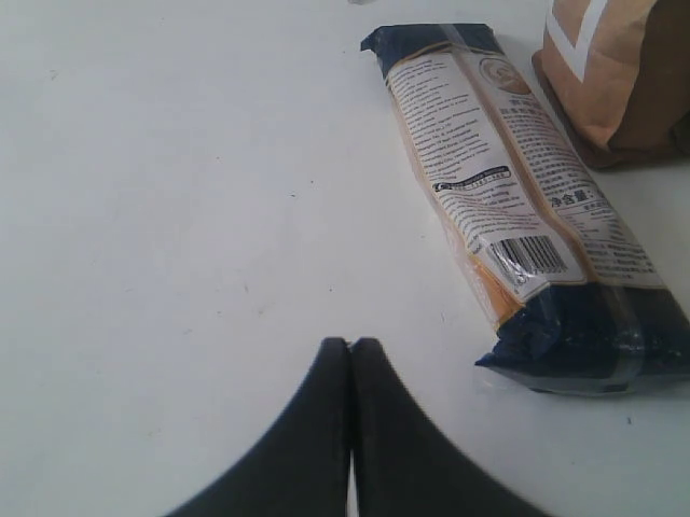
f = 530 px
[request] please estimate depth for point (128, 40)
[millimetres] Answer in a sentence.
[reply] It's 441 millimeters away.
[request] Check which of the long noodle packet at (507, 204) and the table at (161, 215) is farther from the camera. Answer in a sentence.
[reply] I'd go with the table.
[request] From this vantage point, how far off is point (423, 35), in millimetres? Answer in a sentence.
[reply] It's 349 millimeters away.
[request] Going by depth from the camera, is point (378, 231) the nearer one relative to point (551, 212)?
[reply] no
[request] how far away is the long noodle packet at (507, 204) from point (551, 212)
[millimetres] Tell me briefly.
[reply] ~20 millimeters
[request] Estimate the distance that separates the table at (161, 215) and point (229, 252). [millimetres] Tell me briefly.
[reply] roughly 55 millimeters
